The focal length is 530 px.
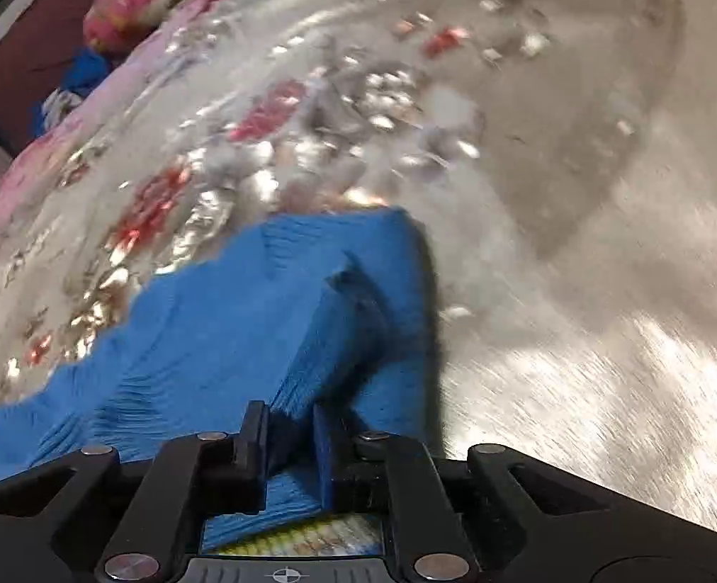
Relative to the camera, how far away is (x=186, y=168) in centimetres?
42.1

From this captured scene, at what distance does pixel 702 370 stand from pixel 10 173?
146.7 centimetres

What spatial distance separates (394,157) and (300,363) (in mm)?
159

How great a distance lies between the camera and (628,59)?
21.7 centimetres

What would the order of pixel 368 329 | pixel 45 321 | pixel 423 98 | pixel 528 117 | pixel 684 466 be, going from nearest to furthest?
1. pixel 684 466
2. pixel 368 329
3. pixel 528 117
4. pixel 423 98
5. pixel 45 321

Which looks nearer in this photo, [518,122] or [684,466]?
[684,466]

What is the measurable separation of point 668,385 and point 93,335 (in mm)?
360

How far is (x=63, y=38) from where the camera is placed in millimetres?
1655

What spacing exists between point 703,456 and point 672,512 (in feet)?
0.057

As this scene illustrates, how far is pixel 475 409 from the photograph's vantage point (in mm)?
169

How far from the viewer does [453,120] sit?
26.7 centimetres

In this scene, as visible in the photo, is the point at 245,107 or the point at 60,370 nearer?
the point at 60,370

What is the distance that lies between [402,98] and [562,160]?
0.130 metres

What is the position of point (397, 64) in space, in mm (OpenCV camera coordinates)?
(29, -152, 334)

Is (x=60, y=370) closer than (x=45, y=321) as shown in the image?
Yes

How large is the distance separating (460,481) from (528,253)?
126mm

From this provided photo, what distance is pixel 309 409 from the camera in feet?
0.471

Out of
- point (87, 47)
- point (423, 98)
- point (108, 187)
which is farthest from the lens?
point (87, 47)

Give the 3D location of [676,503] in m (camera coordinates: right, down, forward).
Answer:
(0.089, 0.057, 0.118)

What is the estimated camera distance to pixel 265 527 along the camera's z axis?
0.147 meters

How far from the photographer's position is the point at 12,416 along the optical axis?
289mm

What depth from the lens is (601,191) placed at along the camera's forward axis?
188mm

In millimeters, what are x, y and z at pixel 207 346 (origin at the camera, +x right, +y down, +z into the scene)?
(-59, 22, 204)
